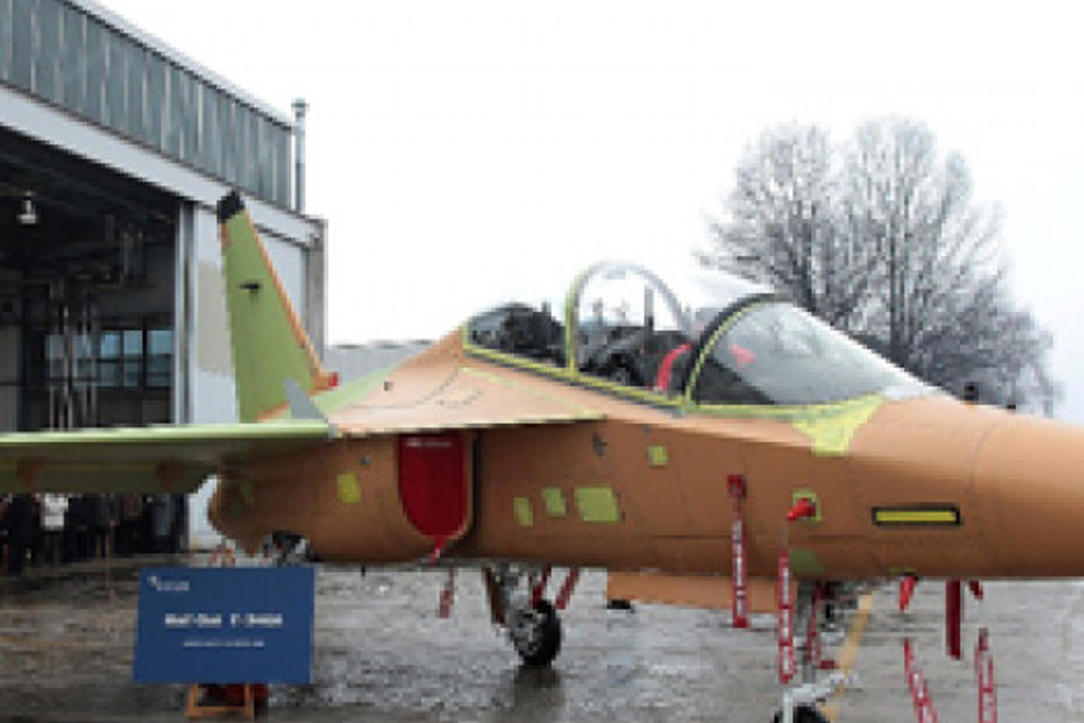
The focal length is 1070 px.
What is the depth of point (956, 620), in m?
5.557
